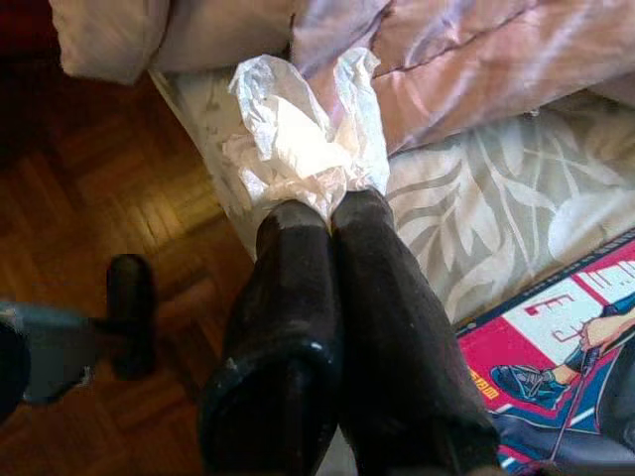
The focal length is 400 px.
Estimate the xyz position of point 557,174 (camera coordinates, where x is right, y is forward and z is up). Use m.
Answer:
(0.129, 0.211, 0.033)

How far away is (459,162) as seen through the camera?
0.694 feet

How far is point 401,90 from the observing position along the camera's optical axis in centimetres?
18.8

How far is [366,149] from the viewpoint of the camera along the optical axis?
10.3cm

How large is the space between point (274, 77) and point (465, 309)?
159 millimetres

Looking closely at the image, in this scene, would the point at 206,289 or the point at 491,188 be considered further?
the point at 206,289

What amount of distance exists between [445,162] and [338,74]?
10.9cm

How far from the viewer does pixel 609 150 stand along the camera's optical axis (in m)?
0.209

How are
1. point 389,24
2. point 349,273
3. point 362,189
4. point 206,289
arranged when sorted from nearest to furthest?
point 349,273 < point 362,189 < point 389,24 < point 206,289

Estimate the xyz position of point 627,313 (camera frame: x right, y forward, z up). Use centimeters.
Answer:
(15.6, 19.7, -3.9)

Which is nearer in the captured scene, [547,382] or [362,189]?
[362,189]

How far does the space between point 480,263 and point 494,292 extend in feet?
0.054

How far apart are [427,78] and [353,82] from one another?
0.080 m

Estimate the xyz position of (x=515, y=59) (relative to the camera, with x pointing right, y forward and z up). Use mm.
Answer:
(92, 181, 81)

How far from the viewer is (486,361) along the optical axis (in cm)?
20.0

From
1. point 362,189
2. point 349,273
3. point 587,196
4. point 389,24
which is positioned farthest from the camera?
point 587,196

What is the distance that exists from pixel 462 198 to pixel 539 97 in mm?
59

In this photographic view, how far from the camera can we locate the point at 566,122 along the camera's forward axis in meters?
0.210

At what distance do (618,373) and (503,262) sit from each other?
0.076 m

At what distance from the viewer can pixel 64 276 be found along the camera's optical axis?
0.692 metres

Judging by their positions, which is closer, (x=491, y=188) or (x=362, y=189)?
(x=362, y=189)

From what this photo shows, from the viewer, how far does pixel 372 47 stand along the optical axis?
0.589 feet

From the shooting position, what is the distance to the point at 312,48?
0.151 meters
